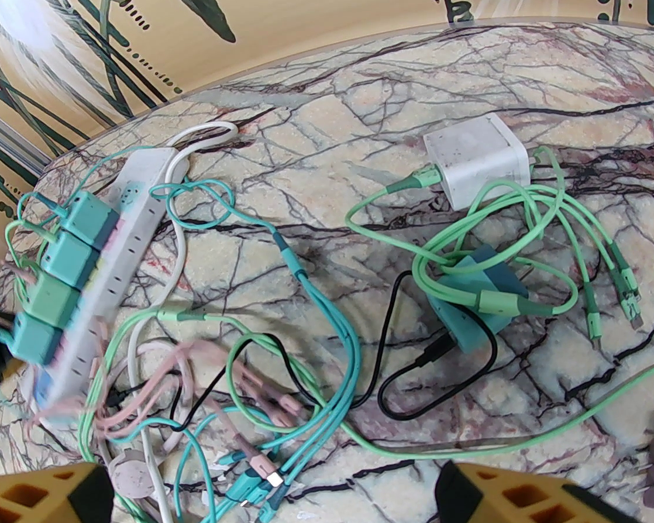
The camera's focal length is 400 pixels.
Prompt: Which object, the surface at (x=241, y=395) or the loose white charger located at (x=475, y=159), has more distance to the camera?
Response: The surface at (x=241, y=395)

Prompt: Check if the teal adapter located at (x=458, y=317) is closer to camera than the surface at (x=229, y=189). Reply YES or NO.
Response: YES

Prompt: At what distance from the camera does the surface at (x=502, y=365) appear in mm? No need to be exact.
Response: 196 millimeters

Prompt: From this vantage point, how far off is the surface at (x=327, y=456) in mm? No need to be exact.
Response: 208 millimeters

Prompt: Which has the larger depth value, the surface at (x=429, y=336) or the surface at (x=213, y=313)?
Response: The surface at (x=213, y=313)

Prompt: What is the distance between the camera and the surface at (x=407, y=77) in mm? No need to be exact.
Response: 321 millimeters

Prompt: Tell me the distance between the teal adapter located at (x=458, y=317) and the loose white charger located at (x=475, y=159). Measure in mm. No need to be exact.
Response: 92 millimeters

